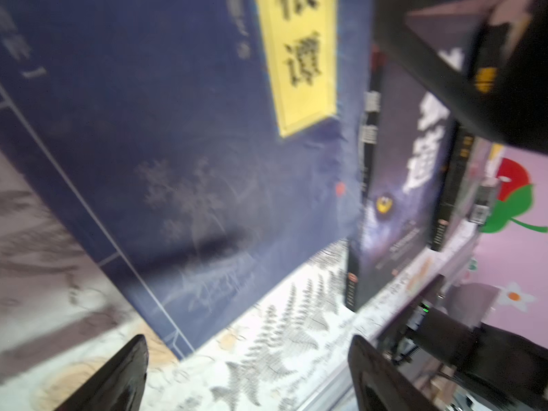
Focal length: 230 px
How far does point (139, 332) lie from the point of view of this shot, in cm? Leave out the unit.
9.8
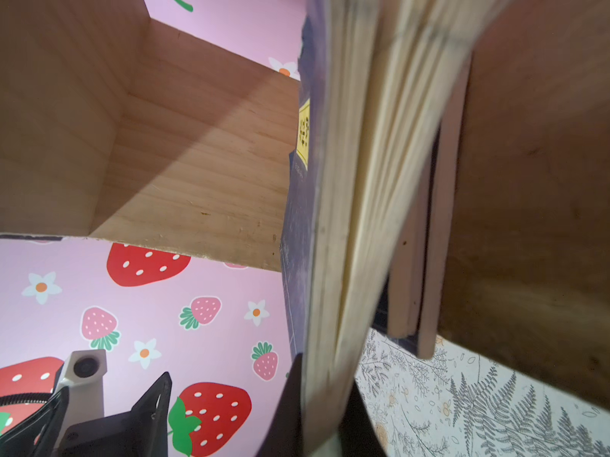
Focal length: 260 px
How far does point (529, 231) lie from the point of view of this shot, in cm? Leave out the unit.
7.5
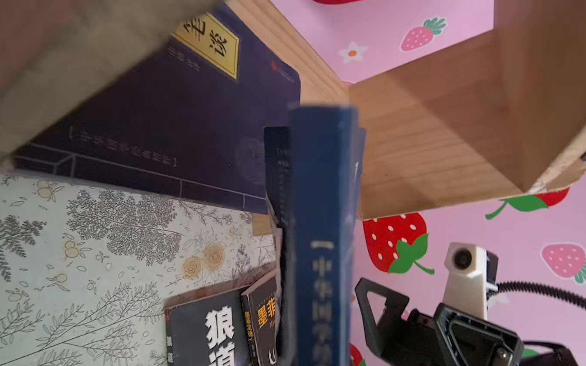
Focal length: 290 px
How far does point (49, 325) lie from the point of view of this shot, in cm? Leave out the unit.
29.1
